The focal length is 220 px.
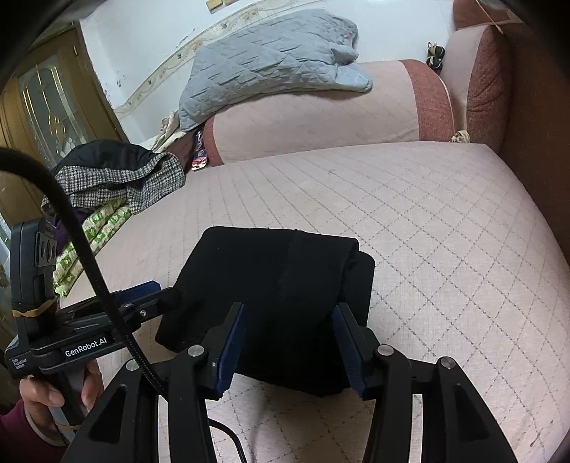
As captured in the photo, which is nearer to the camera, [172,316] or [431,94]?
[172,316]

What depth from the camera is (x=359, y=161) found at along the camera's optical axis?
398 millimetres

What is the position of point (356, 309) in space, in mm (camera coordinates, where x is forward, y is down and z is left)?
(158, 42, -54)

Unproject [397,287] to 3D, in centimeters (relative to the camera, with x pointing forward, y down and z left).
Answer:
(19.9, 3.4, -11.2)

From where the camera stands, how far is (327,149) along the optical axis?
51.0cm

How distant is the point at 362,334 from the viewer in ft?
0.284

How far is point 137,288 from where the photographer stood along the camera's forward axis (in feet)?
0.622

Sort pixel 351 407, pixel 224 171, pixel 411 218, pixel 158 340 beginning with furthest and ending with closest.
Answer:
pixel 224 171, pixel 411 218, pixel 158 340, pixel 351 407

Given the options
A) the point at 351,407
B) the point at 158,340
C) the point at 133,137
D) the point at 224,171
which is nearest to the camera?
the point at 351,407

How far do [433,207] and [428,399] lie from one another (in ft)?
0.903

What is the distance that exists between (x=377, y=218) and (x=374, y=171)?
13.3 cm

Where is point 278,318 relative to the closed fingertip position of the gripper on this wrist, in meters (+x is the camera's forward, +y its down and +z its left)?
(0.028, 0.011, 0.006)

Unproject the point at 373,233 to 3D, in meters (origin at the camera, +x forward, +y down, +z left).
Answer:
(0.258, -0.025, -0.109)

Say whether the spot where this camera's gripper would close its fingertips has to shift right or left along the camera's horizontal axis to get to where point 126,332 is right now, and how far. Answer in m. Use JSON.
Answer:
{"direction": "left", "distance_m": 0.050}

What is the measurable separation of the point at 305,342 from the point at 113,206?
822 mm

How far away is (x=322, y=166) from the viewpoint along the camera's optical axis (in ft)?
1.399

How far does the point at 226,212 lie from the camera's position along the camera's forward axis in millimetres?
417

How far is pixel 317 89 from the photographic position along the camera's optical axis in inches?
17.61

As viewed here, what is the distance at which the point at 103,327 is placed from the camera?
0.312ft

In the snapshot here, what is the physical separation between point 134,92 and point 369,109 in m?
1.355

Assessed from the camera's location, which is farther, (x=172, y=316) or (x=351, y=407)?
(x=172, y=316)

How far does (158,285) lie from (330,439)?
0.725 ft

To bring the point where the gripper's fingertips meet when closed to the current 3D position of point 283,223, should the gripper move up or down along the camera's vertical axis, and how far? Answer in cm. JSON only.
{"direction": "up", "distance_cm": 8.1}

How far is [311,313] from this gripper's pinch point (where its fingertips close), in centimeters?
2.8

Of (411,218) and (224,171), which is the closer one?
(411,218)

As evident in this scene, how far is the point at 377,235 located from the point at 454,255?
9.9 centimetres

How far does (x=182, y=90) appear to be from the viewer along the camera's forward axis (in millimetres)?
804
